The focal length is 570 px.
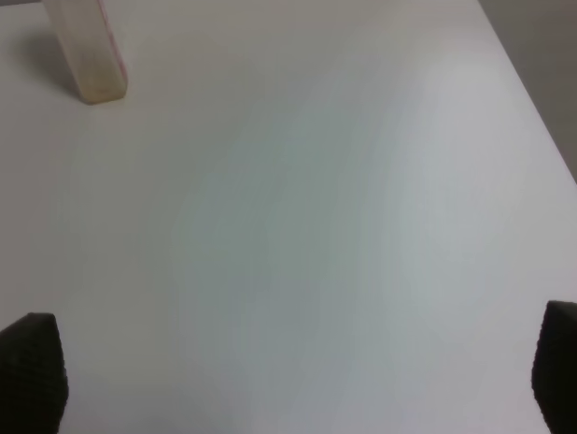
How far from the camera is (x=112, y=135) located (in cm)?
47.5

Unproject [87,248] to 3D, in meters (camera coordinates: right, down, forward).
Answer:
(-0.141, 0.022, 0.402)

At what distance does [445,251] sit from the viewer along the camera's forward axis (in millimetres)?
409

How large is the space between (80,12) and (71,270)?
0.197 metres

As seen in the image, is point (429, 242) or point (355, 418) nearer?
point (355, 418)

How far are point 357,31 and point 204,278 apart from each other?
0.325 m

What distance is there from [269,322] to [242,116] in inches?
7.94

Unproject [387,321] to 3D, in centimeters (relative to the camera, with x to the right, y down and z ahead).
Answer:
(6.5, 6.8, 37.2)

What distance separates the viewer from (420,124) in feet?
1.622

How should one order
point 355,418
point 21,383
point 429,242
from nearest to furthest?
point 21,383 < point 355,418 < point 429,242

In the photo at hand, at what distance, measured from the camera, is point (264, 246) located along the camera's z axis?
16.03 inches

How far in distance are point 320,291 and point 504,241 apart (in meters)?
0.143

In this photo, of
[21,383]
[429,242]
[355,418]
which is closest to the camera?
[21,383]

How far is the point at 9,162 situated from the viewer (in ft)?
1.481

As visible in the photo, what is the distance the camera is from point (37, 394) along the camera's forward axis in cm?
10.6

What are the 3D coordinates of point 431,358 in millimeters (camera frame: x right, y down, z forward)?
(90, 88, 357)

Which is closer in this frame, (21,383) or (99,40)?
(21,383)

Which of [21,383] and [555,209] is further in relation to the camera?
[555,209]

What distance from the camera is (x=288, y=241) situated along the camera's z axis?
1.348 ft

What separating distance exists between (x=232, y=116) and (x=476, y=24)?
284mm

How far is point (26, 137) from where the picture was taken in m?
0.469

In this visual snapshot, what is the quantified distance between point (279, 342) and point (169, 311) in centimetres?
7.5

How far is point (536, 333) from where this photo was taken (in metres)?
0.370
